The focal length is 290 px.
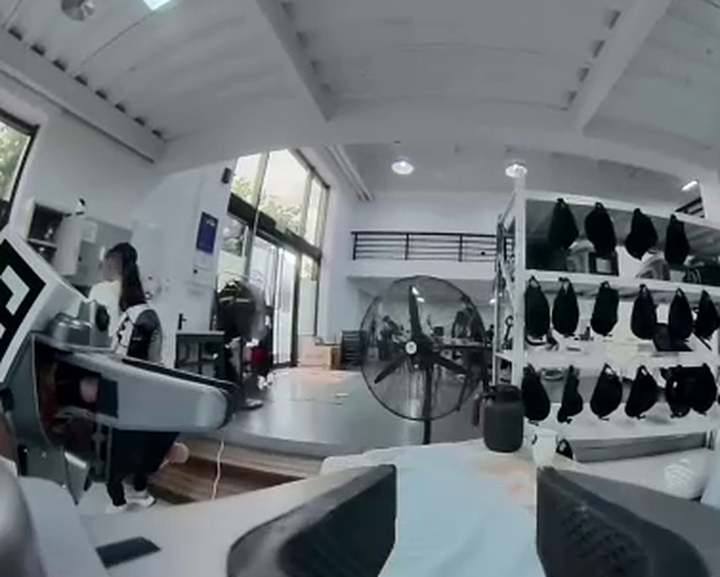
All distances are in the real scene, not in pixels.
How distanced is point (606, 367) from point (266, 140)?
305.5 cm

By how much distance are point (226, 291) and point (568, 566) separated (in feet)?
14.478

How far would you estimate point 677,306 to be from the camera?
0.896 meters

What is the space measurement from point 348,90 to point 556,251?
6.557 ft

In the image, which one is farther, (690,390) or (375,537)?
(690,390)

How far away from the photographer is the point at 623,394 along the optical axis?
0.959 meters

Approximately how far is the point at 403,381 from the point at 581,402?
0.947 meters

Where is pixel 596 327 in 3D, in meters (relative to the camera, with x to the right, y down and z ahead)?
(1.111, 0.165, 1.053)

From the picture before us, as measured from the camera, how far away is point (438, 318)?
149.7 cm

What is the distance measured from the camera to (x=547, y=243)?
52.60 inches

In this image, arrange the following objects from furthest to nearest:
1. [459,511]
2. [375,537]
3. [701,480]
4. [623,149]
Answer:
[623,149] → [701,480] → [459,511] → [375,537]

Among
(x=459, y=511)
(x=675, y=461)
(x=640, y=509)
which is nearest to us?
(x=640, y=509)

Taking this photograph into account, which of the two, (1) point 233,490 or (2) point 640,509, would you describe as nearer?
(2) point 640,509

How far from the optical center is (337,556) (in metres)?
0.059

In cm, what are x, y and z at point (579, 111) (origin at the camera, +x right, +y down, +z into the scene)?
(149.3, -141.0, 158.6)

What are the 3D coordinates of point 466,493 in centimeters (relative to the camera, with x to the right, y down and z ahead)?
(22.2, 48.6, 54.4)

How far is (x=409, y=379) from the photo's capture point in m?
1.542

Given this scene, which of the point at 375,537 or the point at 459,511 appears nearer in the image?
the point at 375,537

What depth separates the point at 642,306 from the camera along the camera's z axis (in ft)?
3.149

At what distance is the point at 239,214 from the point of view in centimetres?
465.6

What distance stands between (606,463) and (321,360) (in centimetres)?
503.1

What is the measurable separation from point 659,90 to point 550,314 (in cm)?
199.0

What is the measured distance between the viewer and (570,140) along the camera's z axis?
174.9 centimetres
